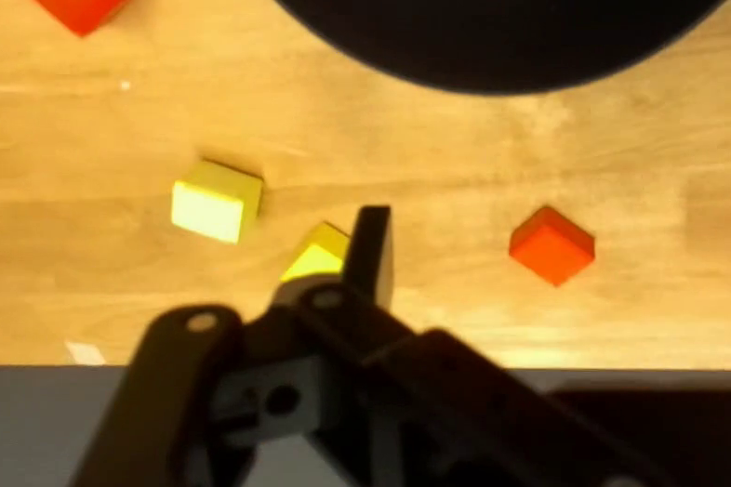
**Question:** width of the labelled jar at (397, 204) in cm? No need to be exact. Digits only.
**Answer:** not found

**Question:** Let's figure out how wide the small red block at (552, 247) is. Use cm. No need to be exact. Digits only.
**Answer:** 4

